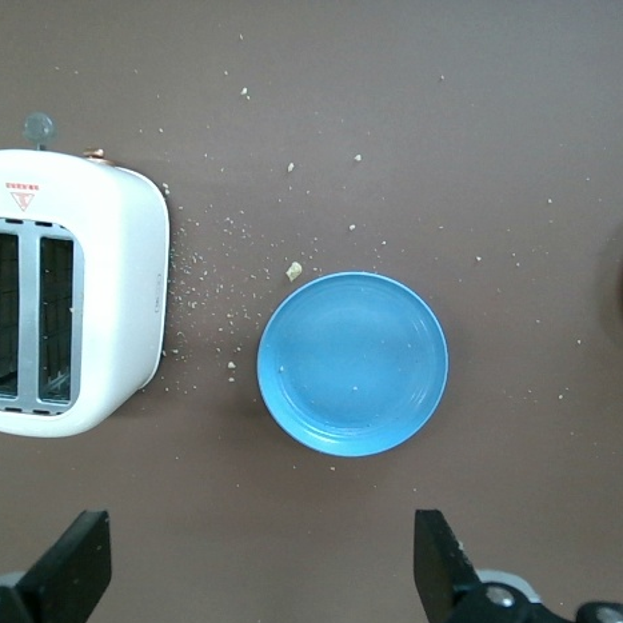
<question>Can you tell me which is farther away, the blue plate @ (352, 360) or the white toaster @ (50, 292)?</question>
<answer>The blue plate, by depth.</answer>
